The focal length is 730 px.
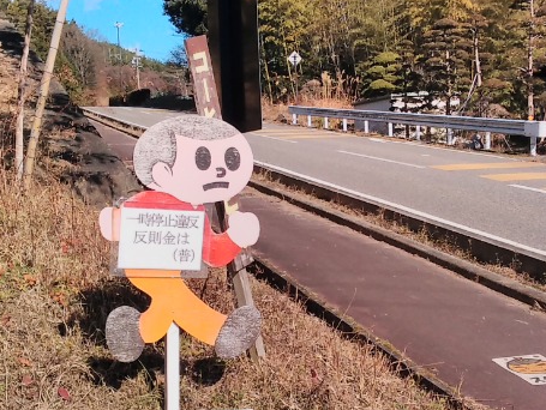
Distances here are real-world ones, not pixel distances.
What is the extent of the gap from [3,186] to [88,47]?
5008cm

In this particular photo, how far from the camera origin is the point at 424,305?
5.80 meters

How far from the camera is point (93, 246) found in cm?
539

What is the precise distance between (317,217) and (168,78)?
59665 millimetres

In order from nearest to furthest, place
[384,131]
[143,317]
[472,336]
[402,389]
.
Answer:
[143,317] < [402,389] < [472,336] < [384,131]

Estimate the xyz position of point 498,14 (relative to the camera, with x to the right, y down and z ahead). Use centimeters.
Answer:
(683, -574, 2253)

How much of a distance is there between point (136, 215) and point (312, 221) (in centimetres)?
601

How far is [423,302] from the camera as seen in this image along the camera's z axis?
19.2 ft

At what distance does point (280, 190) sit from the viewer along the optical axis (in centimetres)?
1116

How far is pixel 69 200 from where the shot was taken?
21.3 ft

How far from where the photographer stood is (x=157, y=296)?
3398 mm

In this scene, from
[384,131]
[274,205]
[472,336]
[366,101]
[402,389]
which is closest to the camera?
[402,389]

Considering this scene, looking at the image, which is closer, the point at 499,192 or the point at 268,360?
the point at 268,360

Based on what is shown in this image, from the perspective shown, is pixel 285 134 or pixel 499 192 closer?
pixel 499 192

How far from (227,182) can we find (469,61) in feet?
71.5

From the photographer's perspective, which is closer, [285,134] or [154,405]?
[154,405]

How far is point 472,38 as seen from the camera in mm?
23269

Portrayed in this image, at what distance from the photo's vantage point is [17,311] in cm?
422

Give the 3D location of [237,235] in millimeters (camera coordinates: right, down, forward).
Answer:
(-173, 148, 3511)

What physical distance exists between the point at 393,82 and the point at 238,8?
2492cm

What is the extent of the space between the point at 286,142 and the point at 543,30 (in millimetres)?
8614

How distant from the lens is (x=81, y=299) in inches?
180

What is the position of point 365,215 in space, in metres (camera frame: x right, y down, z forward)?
(1.16, 0.13, 9.21)
